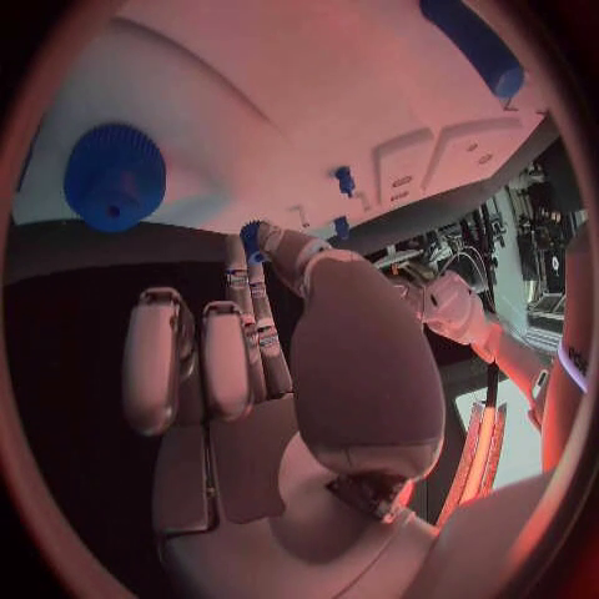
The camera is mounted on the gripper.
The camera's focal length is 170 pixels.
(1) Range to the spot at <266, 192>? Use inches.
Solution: Roughly 5.2 inches.
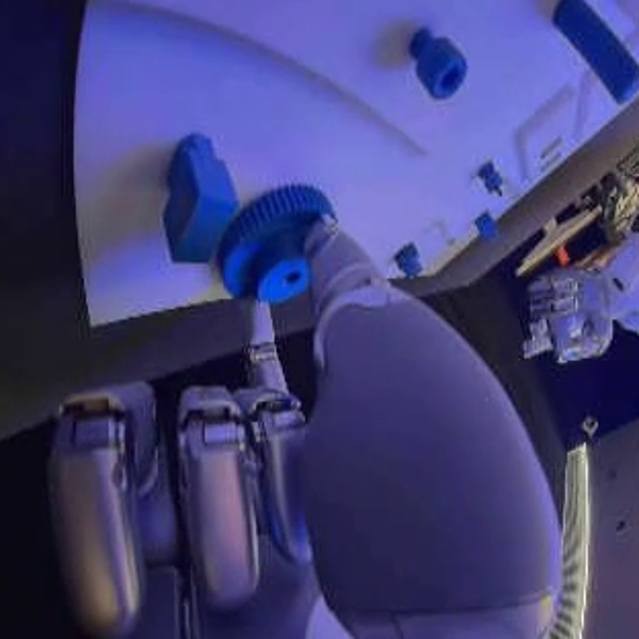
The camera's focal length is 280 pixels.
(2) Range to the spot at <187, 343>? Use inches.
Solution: Roughly 7.2 inches.
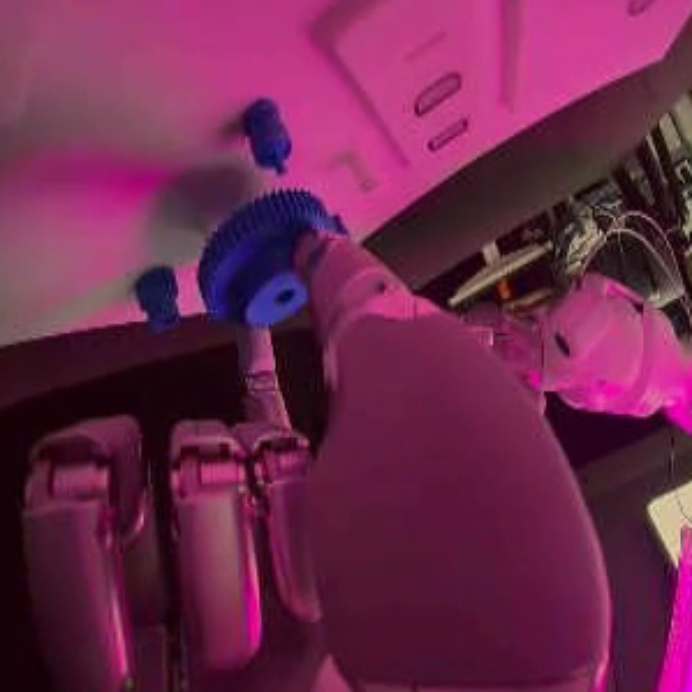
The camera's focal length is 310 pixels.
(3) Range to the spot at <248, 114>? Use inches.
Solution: Roughly 3.7 inches.
